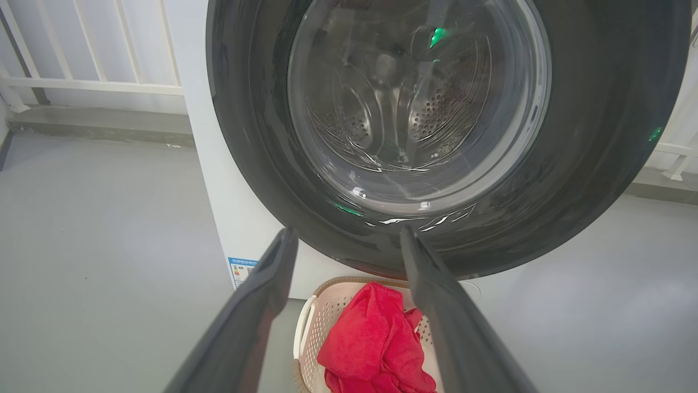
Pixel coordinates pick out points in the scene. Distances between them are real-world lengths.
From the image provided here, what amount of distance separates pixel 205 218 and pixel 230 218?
41.6 centimetres

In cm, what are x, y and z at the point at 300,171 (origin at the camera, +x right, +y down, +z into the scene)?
(-7.0, -3.0, 39.3)

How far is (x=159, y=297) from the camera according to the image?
0.587 m

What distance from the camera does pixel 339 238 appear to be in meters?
0.420

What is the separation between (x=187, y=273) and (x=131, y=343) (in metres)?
0.179

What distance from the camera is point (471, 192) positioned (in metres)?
0.389

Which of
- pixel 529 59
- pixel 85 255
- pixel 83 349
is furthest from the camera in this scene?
pixel 85 255

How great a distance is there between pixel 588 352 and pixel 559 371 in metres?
0.103

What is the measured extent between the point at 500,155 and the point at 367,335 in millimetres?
328

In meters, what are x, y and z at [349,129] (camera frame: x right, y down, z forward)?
(0.002, -0.095, 0.407)

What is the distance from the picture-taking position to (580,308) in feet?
2.076

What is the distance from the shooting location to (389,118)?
39.3 cm

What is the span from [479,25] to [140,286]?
0.822 metres

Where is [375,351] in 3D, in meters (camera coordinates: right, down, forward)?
(0.041, 0.236, 0.388)

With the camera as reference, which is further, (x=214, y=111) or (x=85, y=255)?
(x=85, y=255)

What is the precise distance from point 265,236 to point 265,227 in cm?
2.2

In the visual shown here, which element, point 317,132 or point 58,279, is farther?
point 58,279

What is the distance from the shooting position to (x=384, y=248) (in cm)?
41.3

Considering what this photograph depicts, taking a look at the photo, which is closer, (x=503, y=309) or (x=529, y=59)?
(x=529, y=59)

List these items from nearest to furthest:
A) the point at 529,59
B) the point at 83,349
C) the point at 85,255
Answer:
the point at 529,59 → the point at 83,349 → the point at 85,255

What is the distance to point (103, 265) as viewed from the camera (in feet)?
2.123

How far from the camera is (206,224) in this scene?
0.791 meters

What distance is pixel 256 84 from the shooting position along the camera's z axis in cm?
33.2
